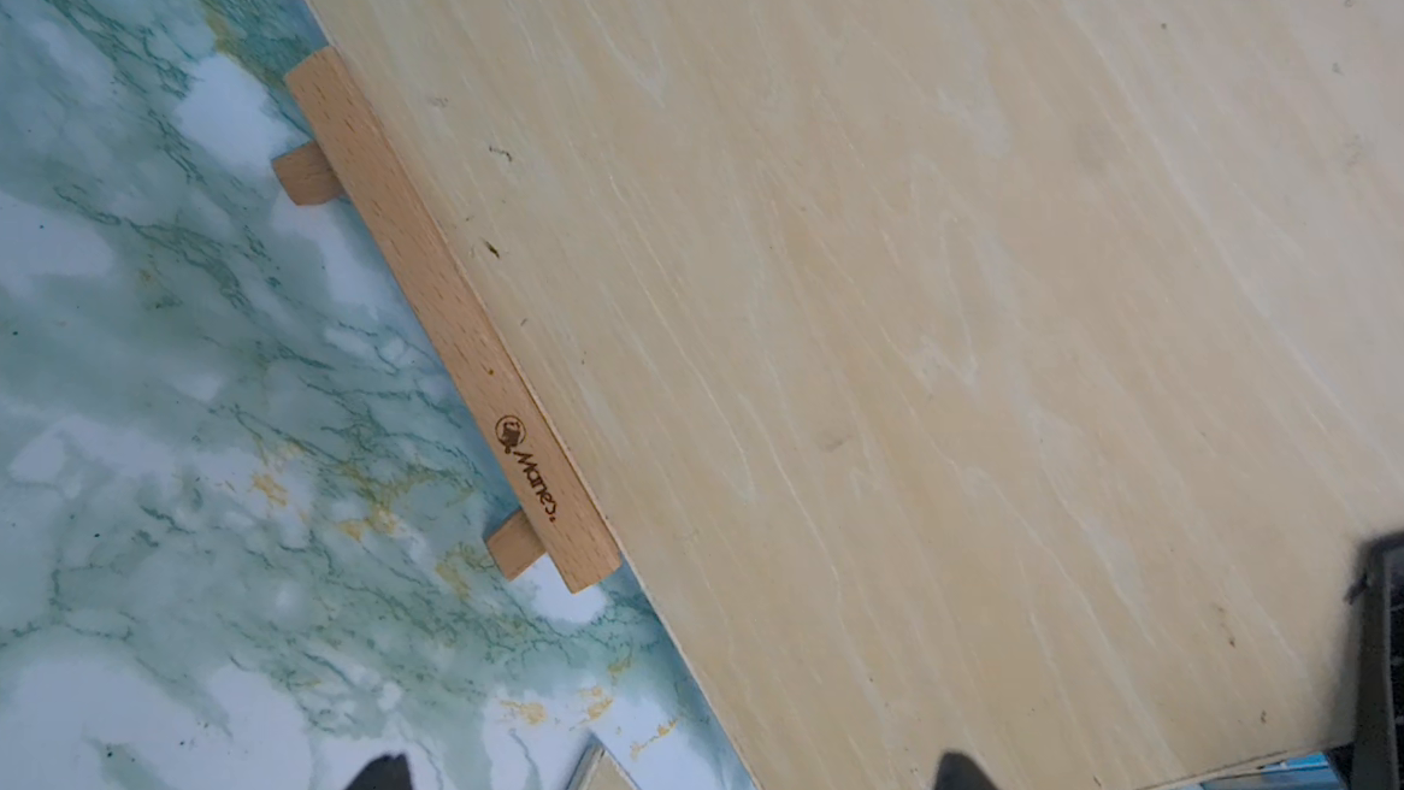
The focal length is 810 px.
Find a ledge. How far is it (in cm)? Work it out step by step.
Pixel: (447, 313)
Endpoints: (287, 76), (579, 589)
Size in the image = sqrt((579 - 287)**2 + (589 - 76)**2) = 590 px
Real size ~ 20.3 cm
Depth = focal length * real size / size in the image = 810 * 20.3 / 590 = 27.9 cm
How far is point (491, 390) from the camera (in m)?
0.294
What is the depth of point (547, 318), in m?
0.284
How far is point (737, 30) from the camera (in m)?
0.235
